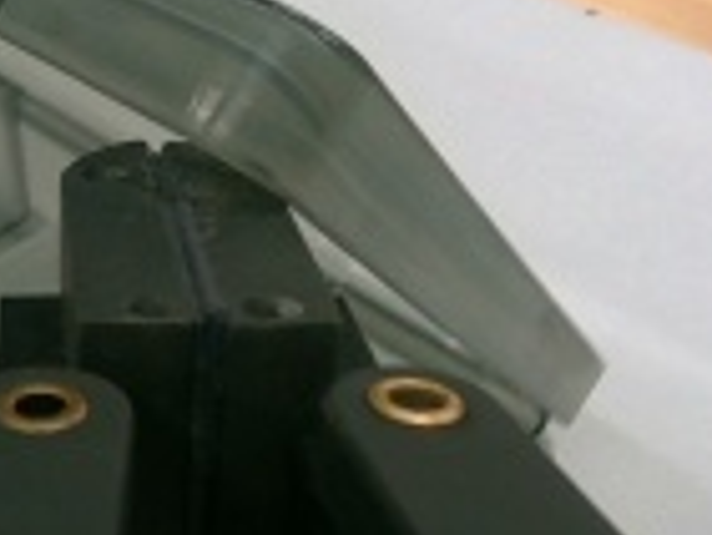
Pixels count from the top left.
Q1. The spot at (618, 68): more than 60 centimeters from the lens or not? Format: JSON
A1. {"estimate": false}

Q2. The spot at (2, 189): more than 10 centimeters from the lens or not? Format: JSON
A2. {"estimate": true}

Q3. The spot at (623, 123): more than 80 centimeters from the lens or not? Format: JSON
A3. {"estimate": false}

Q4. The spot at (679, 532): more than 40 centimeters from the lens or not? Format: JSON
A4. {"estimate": false}

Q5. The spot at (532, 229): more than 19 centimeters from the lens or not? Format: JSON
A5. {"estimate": true}

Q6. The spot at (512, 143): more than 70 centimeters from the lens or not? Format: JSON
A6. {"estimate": false}

